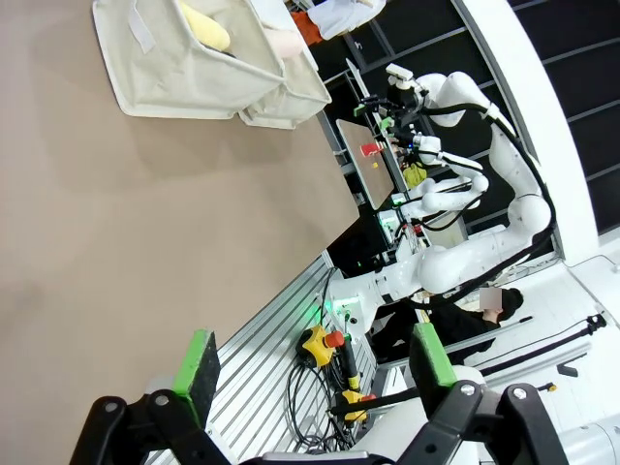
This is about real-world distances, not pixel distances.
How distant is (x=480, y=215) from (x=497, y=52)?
2270 mm

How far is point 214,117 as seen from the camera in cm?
57.3

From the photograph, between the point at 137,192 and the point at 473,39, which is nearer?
the point at 137,192

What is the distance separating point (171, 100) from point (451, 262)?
0.800 metres

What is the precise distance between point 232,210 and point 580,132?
5105 millimetres

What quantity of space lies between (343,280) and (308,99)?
1.954 feet

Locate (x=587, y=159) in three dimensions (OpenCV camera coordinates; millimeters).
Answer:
(3844, -1092, 3663)

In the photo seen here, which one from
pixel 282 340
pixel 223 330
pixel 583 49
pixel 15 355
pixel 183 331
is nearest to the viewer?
pixel 15 355

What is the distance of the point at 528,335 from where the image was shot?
122.16 inches

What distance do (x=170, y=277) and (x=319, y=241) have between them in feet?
1.504

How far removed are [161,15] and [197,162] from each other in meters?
0.223

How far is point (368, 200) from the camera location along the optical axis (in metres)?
2.043

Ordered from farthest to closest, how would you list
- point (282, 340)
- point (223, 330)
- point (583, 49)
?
1. point (583, 49)
2. point (282, 340)
3. point (223, 330)

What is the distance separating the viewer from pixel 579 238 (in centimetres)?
390.8

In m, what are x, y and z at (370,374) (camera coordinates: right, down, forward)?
(0.218, 0.479, 1.165)

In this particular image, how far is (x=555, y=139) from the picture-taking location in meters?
3.706

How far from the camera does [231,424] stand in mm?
539

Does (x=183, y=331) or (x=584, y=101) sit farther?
(x=584, y=101)

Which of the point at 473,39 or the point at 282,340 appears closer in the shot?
the point at 282,340

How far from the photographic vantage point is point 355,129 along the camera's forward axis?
2388mm

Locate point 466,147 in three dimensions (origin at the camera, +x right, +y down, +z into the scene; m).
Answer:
(2.090, -1.204, 4.235)

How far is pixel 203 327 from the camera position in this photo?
39.7 centimetres

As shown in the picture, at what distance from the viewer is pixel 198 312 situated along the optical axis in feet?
1.307
